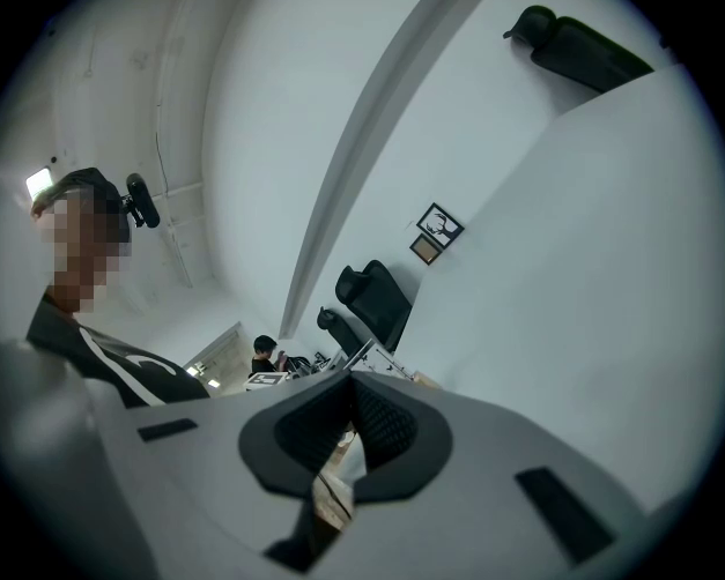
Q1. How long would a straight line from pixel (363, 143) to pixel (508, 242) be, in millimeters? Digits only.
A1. 828

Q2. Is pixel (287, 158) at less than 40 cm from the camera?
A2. No

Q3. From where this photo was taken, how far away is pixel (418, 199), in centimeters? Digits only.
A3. 79.0

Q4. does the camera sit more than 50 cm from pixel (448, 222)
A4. Yes

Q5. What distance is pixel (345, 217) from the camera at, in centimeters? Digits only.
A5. 102.3

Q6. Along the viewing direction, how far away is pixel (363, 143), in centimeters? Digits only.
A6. 74.0

